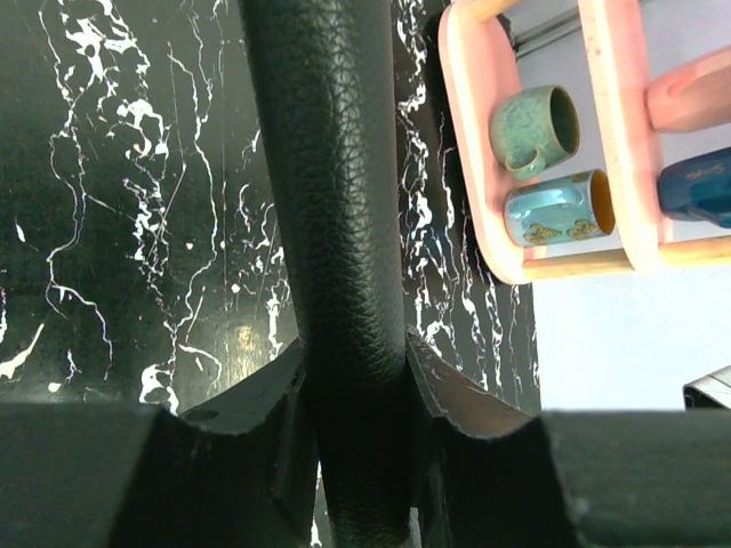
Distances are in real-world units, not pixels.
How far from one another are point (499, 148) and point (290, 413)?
571mm

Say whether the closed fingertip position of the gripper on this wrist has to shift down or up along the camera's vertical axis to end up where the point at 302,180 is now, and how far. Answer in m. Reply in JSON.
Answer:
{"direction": "up", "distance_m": 0.036}

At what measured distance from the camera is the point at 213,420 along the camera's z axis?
2.78 inches

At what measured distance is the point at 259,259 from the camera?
37.6cm

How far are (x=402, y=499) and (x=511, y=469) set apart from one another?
76 millimetres

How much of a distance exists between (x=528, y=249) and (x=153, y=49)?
50.9cm

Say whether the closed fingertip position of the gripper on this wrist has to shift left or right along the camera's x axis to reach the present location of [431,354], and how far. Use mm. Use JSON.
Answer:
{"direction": "right", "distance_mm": 18}

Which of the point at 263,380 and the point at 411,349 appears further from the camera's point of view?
the point at 411,349

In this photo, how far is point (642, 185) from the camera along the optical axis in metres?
0.490

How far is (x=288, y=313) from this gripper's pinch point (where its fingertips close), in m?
0.250

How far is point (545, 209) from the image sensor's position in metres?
0.539

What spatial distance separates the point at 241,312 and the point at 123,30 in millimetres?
223

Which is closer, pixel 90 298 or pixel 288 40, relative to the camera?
pixel 288 40

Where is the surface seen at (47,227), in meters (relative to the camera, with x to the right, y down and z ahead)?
(-0.199, -0.031, 0.274)

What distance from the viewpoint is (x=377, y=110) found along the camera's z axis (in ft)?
0.253

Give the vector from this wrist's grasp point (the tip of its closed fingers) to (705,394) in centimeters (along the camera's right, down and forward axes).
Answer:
(13.6, 2.7, 2.5)

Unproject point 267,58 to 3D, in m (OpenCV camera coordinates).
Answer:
(-0.016, -0.035, 0.071)

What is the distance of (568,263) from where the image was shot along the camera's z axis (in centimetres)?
57.8

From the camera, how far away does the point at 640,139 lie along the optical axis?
49.9 cm

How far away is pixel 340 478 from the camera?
10.4 centimetres

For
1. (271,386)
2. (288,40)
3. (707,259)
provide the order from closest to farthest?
(288,40)
(271,386)
(707,259)

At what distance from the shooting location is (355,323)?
0.090m

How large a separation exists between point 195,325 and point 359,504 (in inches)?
10.30

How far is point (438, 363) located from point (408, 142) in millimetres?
457

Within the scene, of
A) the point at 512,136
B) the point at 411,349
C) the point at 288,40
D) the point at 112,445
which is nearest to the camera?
the point at 112,445

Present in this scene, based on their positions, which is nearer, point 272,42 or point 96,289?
point 272,42

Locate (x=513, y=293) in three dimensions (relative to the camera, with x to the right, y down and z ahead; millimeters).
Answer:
(217, 23, 660)
